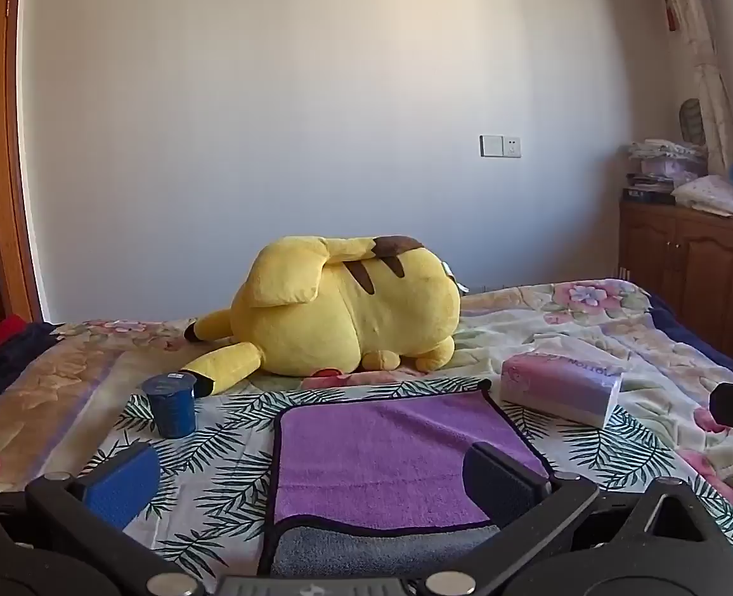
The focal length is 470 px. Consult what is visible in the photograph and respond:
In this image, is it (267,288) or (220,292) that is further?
(220,292)

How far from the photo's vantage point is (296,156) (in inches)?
64.82

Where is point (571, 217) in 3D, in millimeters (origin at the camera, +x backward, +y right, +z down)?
(-1811, 852, -343)

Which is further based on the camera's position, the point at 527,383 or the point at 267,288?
the point at 267,288

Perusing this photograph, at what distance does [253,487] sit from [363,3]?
1.72m

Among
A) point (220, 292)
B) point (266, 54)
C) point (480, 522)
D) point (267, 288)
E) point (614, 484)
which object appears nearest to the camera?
point (480, 522)

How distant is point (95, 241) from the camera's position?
1.62m

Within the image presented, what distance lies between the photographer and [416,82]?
1.63 m

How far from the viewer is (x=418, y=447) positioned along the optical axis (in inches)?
19.36

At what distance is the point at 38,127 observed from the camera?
1461 mm

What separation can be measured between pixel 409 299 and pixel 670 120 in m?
1.89

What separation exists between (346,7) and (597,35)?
1.08 metres

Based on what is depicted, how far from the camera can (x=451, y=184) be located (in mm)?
1737

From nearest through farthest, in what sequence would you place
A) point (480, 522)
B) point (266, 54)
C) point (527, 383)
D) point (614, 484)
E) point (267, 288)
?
point (480, 522)
point (614, 484)
point (527, 383)
point (267, 288)
point (266, 54)

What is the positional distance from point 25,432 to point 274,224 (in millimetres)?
1295

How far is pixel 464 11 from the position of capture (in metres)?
1.58

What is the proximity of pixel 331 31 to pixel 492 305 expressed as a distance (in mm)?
1196

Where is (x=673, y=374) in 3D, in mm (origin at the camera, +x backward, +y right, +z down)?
(-687, 537, 118)

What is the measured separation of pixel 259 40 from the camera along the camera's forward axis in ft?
5.00

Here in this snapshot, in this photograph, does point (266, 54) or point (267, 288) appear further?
point (266, 54)

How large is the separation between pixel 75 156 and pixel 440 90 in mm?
1416

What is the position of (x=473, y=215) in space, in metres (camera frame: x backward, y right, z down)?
(-1.772, 0.415, -0.320)

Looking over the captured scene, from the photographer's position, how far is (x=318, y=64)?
1.58 m
